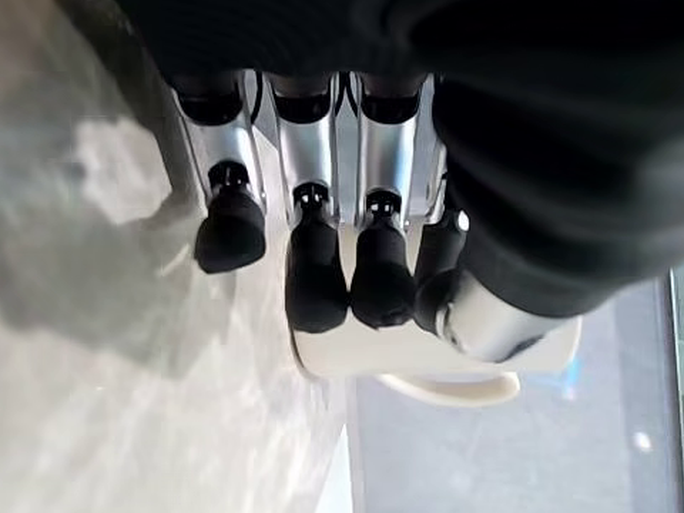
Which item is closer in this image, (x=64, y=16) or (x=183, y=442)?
(x=64, y=16)

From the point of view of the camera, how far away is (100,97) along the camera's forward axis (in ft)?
0.275

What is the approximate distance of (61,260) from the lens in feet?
0.236

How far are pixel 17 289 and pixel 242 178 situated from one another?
0.228 ft

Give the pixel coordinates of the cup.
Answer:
(408, 351)

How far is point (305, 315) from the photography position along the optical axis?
124 millimetres

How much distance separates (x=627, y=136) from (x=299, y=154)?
9.9 centimetres

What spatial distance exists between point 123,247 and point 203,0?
0.158ft

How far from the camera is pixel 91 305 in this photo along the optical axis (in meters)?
0.079

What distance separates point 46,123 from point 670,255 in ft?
0.305

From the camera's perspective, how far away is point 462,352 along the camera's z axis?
0.360 feet

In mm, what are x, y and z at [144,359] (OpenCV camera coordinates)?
(-41, 22, 94)

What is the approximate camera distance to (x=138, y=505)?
89 millimetres

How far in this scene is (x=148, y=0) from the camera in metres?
0.067

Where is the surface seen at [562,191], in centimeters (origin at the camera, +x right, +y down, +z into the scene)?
(2.8, -0.8, 5.5)

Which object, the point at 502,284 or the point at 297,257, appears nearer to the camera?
the point at 502,284

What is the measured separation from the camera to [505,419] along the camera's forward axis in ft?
1.588

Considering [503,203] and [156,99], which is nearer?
[503,203]
